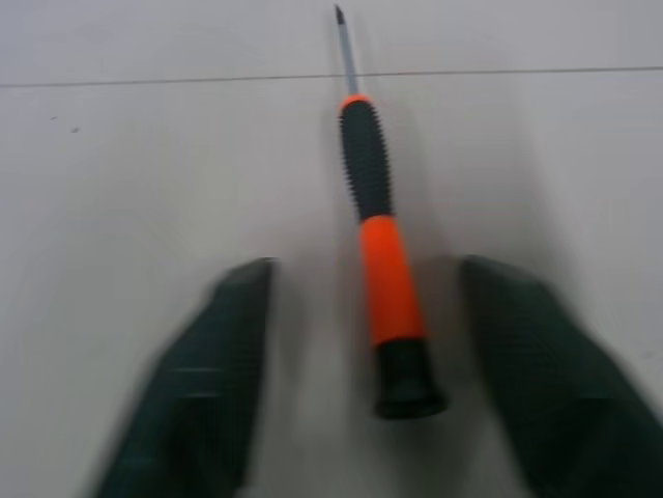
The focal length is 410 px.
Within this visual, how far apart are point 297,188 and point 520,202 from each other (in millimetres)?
60

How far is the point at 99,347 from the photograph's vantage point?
0.092 m

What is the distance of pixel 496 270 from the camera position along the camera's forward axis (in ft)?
0.284

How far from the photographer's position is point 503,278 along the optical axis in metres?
0.082

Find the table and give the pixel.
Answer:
[124,166]

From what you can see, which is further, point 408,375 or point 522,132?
point 522,132

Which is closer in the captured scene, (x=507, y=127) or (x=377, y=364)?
(x=377, y=364)

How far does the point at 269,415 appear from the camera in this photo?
0.284ft

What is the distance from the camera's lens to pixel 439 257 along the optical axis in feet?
0.332

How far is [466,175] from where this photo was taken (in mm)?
113

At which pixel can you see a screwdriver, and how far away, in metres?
(379, 253), 0.096 metres

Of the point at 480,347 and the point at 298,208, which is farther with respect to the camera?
the point at 298,208

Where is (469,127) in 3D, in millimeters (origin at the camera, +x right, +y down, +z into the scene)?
(41, -37, 121)

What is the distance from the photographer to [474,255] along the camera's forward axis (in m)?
0.099

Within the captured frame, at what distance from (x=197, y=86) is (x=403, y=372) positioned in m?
0.118

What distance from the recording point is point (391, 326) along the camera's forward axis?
0.087m

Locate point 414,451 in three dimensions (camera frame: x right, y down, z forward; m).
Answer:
(0.017, 0.041, 0.082)

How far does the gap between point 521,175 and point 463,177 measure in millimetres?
16

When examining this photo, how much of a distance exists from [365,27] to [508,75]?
5.3 centimetres
